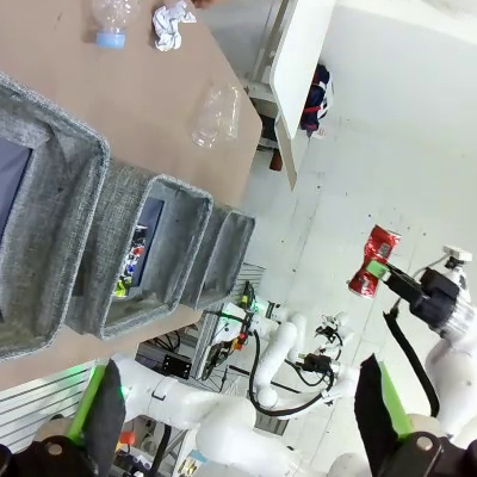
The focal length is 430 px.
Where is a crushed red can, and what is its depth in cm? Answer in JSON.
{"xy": [382, 241], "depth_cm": 69.0}
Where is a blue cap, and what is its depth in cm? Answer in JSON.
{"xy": [106, 38], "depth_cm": 41.3}
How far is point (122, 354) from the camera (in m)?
1.10
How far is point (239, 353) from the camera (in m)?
2.81
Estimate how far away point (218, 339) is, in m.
2.15
